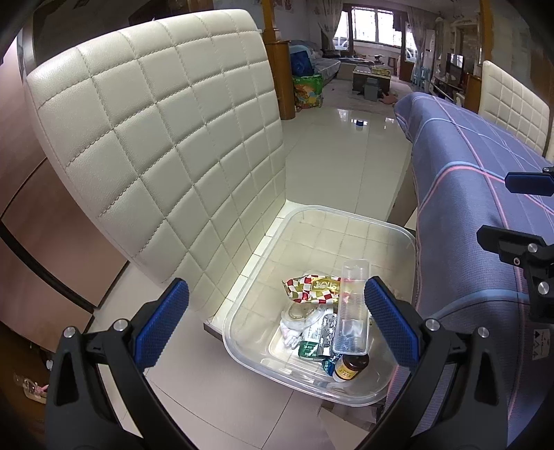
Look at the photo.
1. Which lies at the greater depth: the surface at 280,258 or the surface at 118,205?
The surface at 280,258.
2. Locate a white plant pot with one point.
Not in the image.
